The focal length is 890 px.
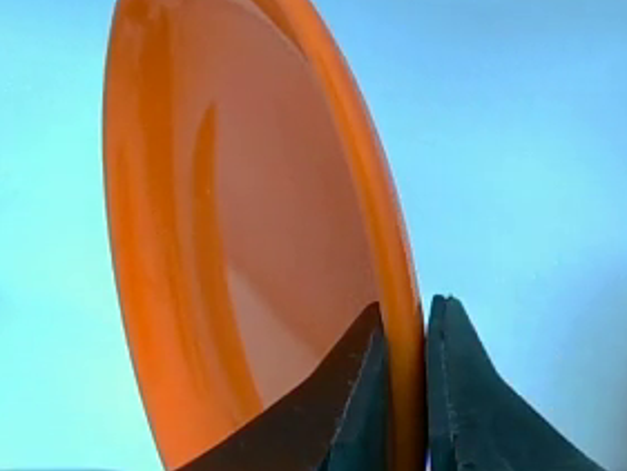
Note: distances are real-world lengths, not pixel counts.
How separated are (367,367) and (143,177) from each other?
0.146m

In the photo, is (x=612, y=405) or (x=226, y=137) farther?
(x=612, y=405)

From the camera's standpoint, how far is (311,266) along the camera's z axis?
0.644 ft

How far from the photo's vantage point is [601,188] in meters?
0.490

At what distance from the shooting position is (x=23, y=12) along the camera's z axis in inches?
26.18

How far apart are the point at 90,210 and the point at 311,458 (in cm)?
52.3

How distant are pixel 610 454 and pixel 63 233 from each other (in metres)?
0.360

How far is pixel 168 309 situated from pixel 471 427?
0.165 meters

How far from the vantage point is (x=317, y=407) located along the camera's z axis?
0.098 m

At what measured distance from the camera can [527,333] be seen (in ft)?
1.558

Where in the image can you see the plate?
[230, 233]

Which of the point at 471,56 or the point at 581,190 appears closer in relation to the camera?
the point at 581,190

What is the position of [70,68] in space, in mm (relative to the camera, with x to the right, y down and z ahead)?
(-165, -116, 634)

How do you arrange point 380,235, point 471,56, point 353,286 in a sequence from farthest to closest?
point 471,56
point 353,286
point 380,235

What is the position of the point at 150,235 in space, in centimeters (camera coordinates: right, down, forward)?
(-4.3, 0.0, 24.6)

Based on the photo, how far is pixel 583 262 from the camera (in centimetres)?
47.9

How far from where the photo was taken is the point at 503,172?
51.2 cm

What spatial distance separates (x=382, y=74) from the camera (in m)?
0.559
